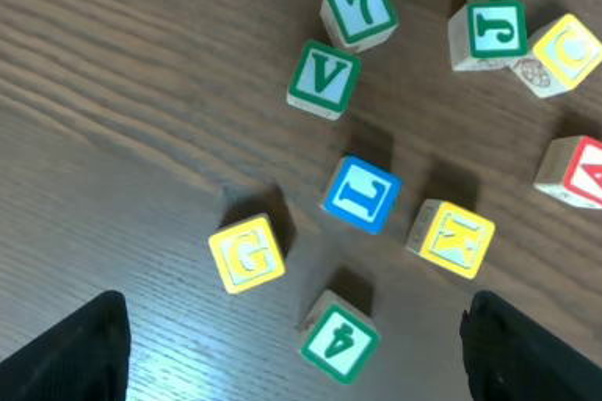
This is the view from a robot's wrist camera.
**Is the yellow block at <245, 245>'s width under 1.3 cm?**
No

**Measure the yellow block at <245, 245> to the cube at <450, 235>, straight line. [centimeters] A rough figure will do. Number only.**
10

